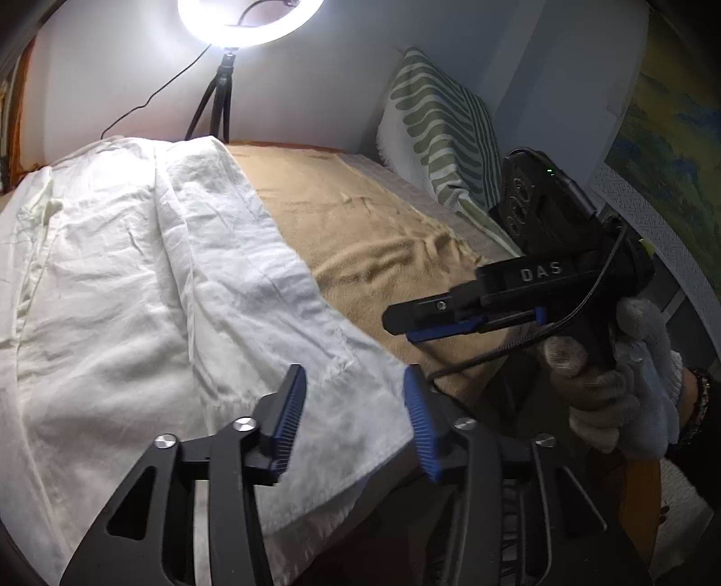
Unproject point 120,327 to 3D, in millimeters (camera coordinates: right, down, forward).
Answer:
(-143, 18, 123)

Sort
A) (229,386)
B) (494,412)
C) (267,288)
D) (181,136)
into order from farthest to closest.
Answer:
1. (494,412)
2. (181,136)
3. (267,288)
4. (229,386)

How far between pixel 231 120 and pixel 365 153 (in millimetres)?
427

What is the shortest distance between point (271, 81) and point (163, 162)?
41.4cm

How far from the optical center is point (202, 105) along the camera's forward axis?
379mm

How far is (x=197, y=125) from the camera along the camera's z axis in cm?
41.9

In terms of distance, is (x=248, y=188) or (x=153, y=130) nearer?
(x=248, y=188)

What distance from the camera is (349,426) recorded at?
13.8 cm

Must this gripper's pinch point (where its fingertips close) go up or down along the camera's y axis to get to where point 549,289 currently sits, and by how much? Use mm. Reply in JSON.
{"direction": "up", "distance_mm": 39}

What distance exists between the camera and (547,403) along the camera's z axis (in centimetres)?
66.6

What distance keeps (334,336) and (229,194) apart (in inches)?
7.30

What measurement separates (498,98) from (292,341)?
1.29 metres

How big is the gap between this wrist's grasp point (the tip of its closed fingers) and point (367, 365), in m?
0.04

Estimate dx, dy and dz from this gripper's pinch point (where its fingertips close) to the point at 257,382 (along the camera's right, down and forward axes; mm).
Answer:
(-52, 9, 6)

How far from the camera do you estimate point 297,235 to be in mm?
264

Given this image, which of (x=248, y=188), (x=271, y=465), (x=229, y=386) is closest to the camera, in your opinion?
(x=271, y=465)

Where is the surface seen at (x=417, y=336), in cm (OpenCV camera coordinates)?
(3.3, 2.1, 14.8)

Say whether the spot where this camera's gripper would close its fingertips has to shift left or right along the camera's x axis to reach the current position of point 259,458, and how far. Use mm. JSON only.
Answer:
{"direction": "left", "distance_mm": 28}

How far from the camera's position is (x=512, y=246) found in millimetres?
551

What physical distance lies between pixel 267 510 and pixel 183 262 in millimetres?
169

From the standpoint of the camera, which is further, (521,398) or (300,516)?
(521,398)

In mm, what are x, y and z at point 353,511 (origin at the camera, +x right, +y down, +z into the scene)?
(-1, 110, 113)

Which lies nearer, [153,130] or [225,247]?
[225,247]

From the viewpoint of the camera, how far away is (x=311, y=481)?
111 millimetres

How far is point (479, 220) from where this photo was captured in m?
0.59

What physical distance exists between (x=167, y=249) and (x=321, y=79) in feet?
2.00

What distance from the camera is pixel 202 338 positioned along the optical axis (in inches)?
5.56
